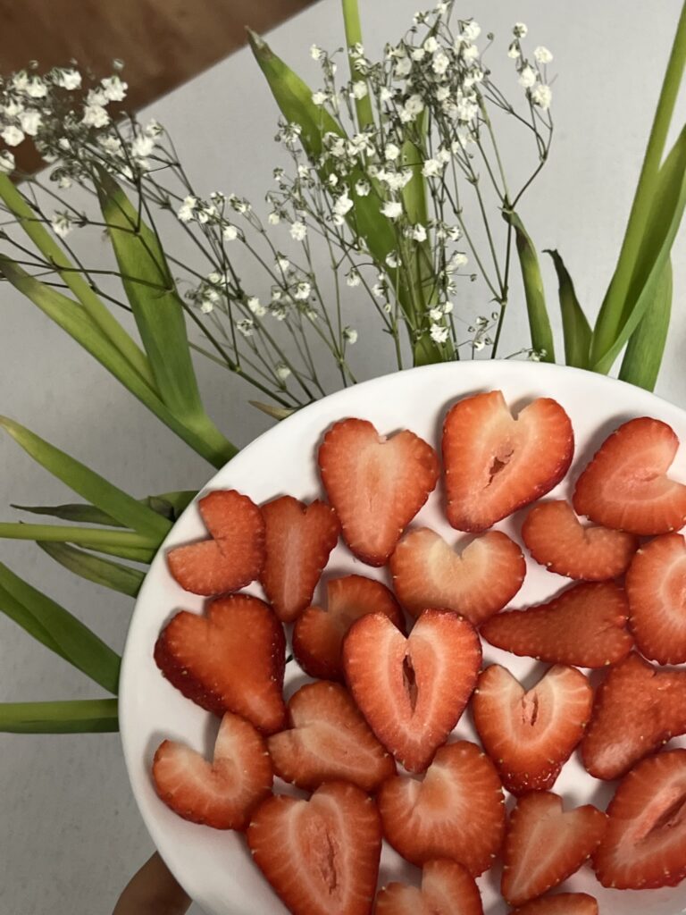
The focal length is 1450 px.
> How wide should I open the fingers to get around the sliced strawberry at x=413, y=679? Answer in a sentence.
Side to side, the width of the sliced strawberry at x=413, y=679 is about 3.2 cm.
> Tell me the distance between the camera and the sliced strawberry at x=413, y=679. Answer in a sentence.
The distance between the lens and the sliced strawberry at x=413, y=679 is 36.3 cm.
